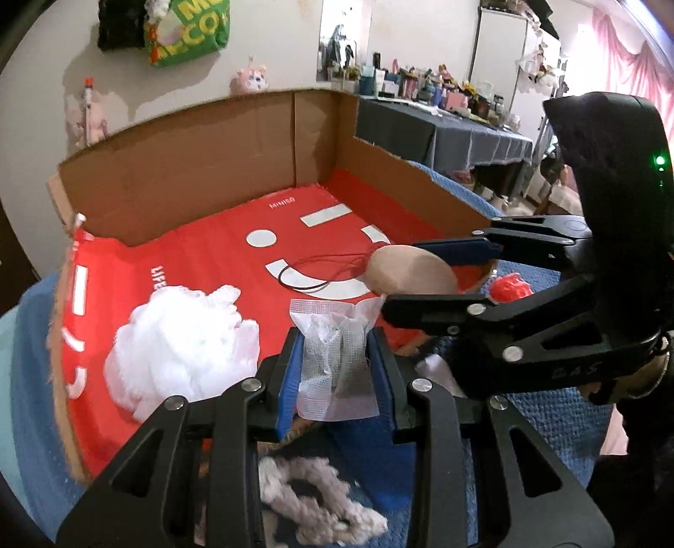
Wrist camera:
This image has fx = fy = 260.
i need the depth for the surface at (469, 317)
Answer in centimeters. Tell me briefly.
Measured from the camera, the surface at (469, 317) is 9.5cm away.
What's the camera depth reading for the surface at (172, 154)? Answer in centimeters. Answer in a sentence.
The estimated depth of the surface at (172, 154) from the camera is 21.5cm.
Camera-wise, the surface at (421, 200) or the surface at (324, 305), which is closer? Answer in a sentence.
Of the surface at (421, 200) and the surface at (324, 305), nearest the camera position is the surface at (324, 305).
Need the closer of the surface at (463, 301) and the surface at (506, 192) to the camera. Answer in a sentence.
Looking at the surface at (463, 301) and the surface at (506, 192), what sits nearer the lens is the surface at (463, 301).
